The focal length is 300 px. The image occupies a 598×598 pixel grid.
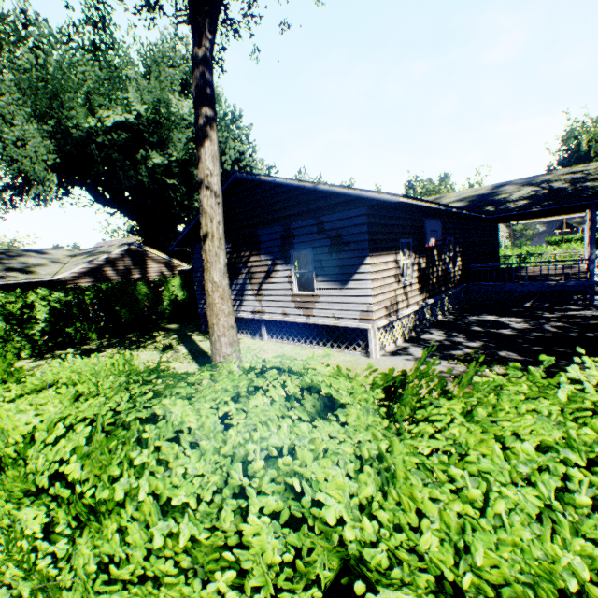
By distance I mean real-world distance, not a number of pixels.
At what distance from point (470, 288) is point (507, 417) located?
16.4 meters

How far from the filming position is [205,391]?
9.14ft

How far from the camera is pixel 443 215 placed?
1279 centimetres

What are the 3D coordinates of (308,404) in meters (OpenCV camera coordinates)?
(0.08, 0.86, 2.44)

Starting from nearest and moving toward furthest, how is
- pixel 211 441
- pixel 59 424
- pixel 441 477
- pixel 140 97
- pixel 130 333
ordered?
pixel 441 477 → pixel 211 441 → pixel 59 424 → pixel 130 333 → pixel 140 97

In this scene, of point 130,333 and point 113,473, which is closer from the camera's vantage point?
point 113,473

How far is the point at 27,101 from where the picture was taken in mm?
21891

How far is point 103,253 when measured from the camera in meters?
21.1

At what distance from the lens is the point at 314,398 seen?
2461mm

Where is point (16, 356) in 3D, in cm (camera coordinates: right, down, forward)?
(-1209, 246, 1279)

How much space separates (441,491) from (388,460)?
0.91 ft

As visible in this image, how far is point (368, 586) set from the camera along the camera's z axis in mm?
1564

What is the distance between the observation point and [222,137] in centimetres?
2709

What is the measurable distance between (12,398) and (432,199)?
22810mm

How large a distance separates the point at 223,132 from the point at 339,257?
998 inches

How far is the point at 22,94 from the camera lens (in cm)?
2345

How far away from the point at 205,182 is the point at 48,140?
24.7 meters

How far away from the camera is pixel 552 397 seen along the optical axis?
2033 millimetres

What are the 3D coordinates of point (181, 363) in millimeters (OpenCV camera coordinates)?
(-4097, 2269, 10445)

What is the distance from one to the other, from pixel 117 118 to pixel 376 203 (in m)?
21.0

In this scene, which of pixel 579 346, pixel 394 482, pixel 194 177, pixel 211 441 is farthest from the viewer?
pixel 194 177

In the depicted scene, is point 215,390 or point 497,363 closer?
point 215,390

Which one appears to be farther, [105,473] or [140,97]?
[140,97]
